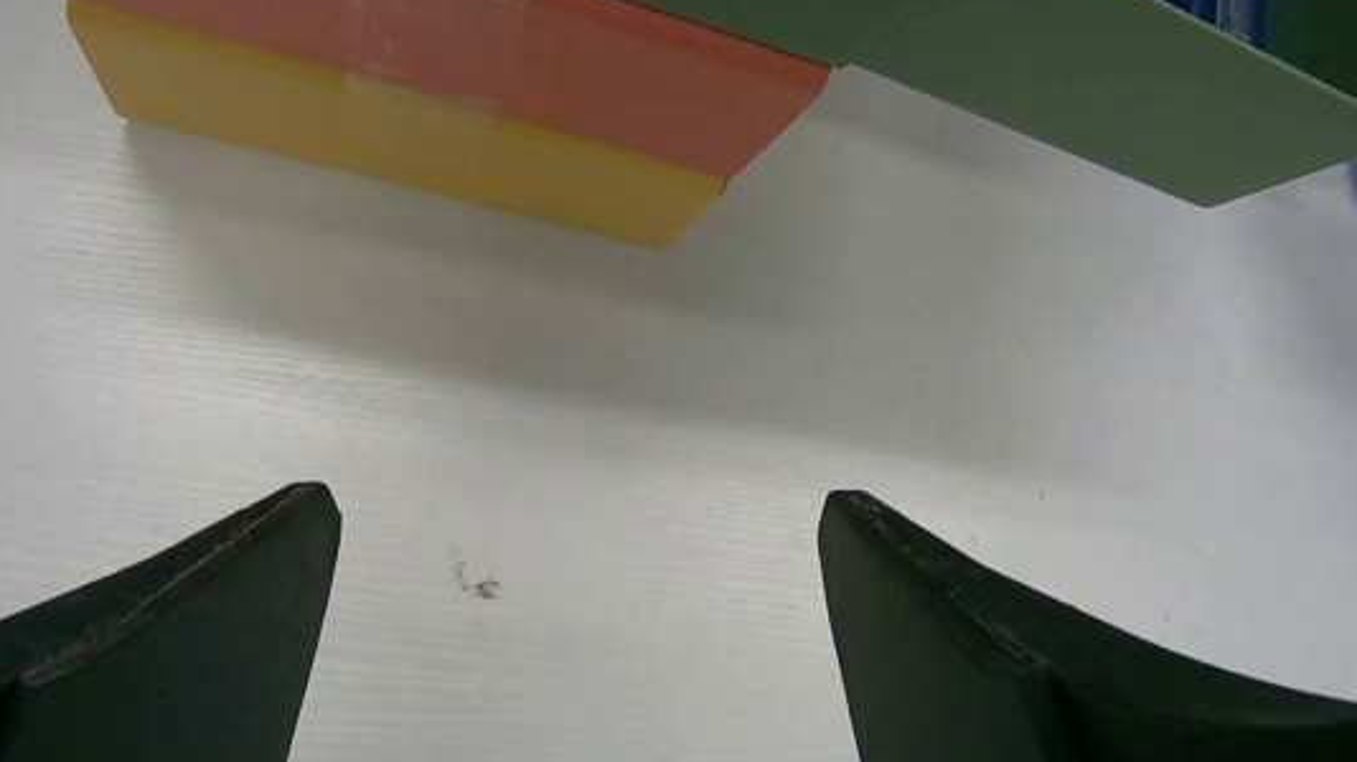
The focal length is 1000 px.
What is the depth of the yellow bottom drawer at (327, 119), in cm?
30.5
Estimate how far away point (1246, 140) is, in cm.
24.3
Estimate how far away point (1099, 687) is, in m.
0.073
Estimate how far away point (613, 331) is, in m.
0.368
